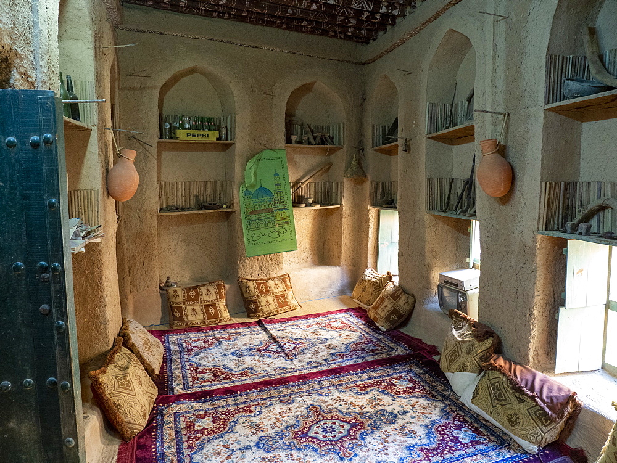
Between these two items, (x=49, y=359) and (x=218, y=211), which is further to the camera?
(x=218, y=211)

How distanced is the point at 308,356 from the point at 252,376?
2.17 ft

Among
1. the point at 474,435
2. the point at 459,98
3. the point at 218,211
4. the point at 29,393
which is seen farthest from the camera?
the point at 218,211

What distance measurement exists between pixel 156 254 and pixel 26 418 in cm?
361

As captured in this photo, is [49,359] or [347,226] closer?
[49,359]

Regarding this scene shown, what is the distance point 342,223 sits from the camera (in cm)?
617

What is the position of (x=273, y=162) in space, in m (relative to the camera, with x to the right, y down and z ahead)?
(-0.47, -0.91, 5.56)

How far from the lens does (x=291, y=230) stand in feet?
18.9

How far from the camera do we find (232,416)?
3.21 m

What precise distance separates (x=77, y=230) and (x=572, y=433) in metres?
3.41

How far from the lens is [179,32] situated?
495cm

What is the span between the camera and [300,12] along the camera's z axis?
16.4 ft

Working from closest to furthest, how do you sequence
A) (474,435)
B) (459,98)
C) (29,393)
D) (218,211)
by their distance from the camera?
1. (29,393)
2. (474,435)
3. (459,98)
4. (218,211)

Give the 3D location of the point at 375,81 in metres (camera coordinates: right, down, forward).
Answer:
(0.92, -2.06, 5.79)

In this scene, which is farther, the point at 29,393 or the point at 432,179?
the point at 432,179

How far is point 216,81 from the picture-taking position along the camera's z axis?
5445 millimetres

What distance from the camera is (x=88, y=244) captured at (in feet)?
10.1

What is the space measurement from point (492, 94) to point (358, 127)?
276 centimetres

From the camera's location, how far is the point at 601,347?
10.6ft

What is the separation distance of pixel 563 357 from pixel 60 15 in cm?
435

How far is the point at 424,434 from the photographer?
9.82 feet

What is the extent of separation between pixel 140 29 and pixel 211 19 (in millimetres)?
849

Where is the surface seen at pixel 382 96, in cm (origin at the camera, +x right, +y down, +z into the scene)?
(104, -189, 591)
